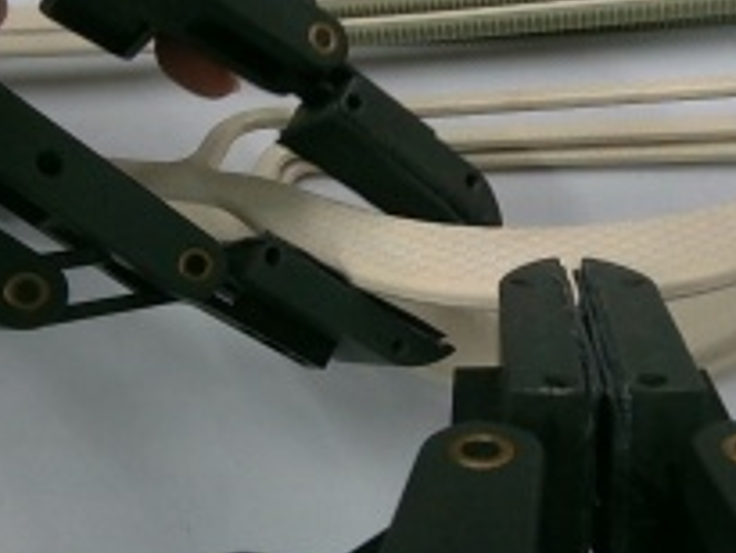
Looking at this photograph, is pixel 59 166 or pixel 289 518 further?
pixel 289 518

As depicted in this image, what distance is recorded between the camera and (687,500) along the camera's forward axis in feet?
0.21

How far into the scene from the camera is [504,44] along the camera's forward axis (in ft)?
0.72

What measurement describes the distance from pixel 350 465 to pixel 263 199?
0.06m

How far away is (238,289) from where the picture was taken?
13.6 cm

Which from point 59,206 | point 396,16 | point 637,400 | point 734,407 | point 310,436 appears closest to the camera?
point 637,400

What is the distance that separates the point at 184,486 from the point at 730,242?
123 mm

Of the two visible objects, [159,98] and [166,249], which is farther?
[159,98]

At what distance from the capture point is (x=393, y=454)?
0.17m

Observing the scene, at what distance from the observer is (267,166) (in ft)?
0.70

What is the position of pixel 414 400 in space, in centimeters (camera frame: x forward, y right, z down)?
(17.1, 1.1, 2.7)

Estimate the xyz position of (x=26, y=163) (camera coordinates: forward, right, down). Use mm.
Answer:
(115, -45, -15)

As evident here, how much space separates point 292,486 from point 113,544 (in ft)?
0.13

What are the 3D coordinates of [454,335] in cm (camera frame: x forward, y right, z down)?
(15.6, 1.8, 1.2)

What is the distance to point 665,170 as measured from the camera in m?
0.18

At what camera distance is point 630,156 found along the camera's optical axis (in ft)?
0.62

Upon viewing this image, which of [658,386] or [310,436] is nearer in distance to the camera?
[658,386]

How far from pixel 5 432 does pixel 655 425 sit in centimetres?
16.5

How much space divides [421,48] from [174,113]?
2.87 inches

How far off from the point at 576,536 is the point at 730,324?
0.329 ft

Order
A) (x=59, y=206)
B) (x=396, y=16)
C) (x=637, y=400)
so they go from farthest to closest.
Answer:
(x=396, y=16) > (x=59, y=206) > (x=637, y=400)

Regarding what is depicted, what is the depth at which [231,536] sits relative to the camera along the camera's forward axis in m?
0.17

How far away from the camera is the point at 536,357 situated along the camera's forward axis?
0.08 m
